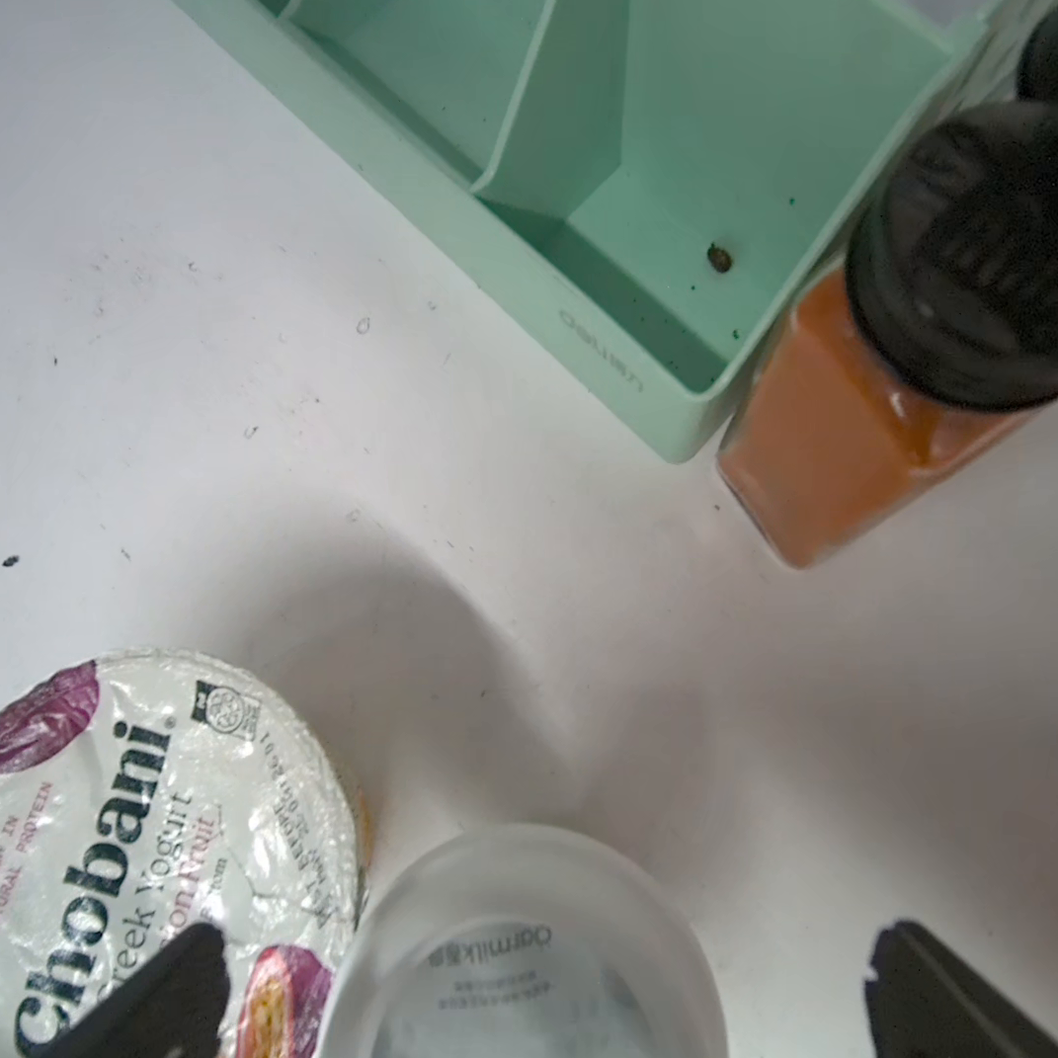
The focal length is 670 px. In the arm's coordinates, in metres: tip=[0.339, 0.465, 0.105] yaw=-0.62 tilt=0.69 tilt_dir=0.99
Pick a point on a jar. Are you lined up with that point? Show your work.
Jar: pixel (1002, 275)
Spot straight below the gripper: (551, 923)
Gap right in the picture ≈ 0.067 m
Gap up in the picture ≈ 0.091 m
Picture right, in the arm's axes = (cos(yaw), sin(yaw)) = (cos(-0.62), sin(-0.62)) = (0.814, -0.581)
Picture up, in the arm's axes = (-sin(yaw), cos(yaw)) = (0.581, 0.814)
Move = gap right · picture right + gap up · picture up = 0.067 · (0.814, -0.581) + 0.091 · (0.581, 0.814) = (0.107, 0.035) m
Goal = tip + move = (0.339, 0.465) + (0.107, 0.035) = (0.446, 0.500) m
Distance to move = √(0.107² + 0.035²) = 0.113 m
Lined up (within 0.02 m)? 0.113 ≥ 0.02, so no
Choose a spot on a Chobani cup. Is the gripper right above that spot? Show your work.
Chobani cup: pixel (139, 806)
Spot straight below the gripper: (551, 923)
Gap right in the picture ≈ -0.086 m
Gap up in the picture ≈ 0.014 m
Picture right, in the arm's axes = (cos(yaw), sin(yaw)) = (cos(-0.62), sin(-0.62)) = (0.814, -0.581)
Picture up, in the arm's axes = (-sin(yaw), cos(yaw)) = (0.581, 0.814)
Move = gap right · picture right + gap up · picture up = -0.086 · (0.814, -0.581) + 0.014 · (0.581, 0.814) = (-0.062, 0.061) m
Goal = tip + move = (0.339, 0.465) + (-0.062, 0.061) = (0.277, 0.526) m
Distance to move = √((-0.062)² + 0.061²) = 0.087 m
Lined up (within 0.02 m)? 0.087 ≥ 0.02, so no
